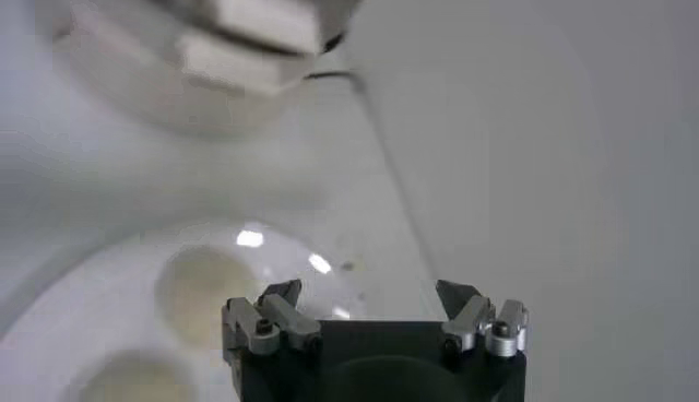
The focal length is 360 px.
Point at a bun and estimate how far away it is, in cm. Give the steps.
Pixel: (202, 286)
Edge pixels: (174, 331), (228, 252)
Apparent span = √((228 − 174)² + (331 − 252)²) = 96 px
True span ≈ 7.8 cm
Distance = focal length × true span / apparent span = 360 × 7.8 / 96 = 29.2 cm
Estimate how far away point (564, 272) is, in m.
0.404
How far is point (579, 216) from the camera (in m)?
0.391
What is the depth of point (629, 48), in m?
0.356
